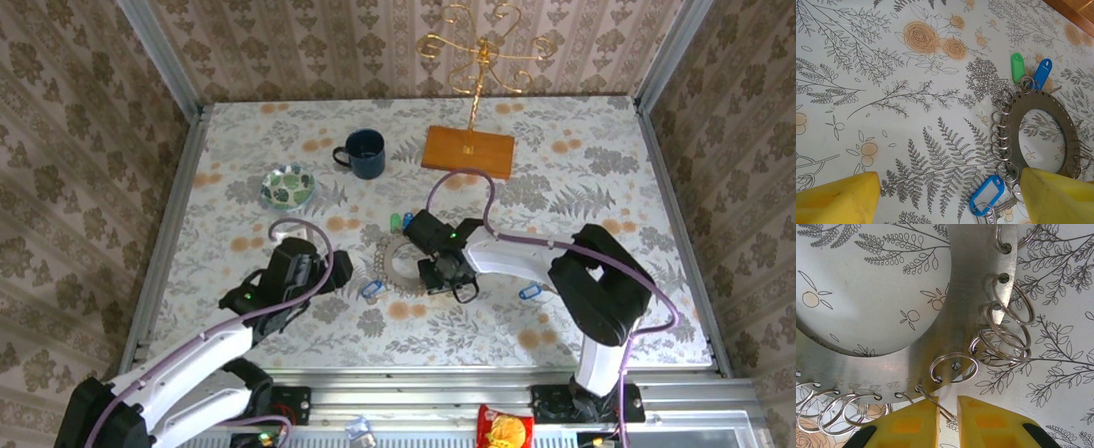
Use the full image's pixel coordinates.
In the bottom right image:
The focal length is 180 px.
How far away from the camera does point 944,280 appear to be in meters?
0.08

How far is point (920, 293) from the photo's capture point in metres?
0.08

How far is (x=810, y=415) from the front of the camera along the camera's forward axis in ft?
0.35

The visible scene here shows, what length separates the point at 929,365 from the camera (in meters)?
0.09

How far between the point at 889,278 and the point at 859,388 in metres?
0.06

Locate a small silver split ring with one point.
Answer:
(932, 399)

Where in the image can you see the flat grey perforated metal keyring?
(963, 308)

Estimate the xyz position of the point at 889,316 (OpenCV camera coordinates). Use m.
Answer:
(-0.028, -0.010, 0.088)

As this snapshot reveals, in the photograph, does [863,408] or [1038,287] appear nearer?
[1038,287]

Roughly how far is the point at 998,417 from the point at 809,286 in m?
0.10

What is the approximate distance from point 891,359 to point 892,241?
5.5cm

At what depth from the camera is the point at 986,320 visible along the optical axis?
0.265 feet

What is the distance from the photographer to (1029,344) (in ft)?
0.28

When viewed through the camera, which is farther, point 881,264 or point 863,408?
point 863,408

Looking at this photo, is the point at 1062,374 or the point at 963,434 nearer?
the point at 963,434

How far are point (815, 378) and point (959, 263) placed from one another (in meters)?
0.10

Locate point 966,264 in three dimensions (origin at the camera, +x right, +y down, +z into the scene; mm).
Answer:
(9, -30, 76)

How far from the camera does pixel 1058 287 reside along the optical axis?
0.08 m

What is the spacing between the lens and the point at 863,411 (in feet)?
0.34
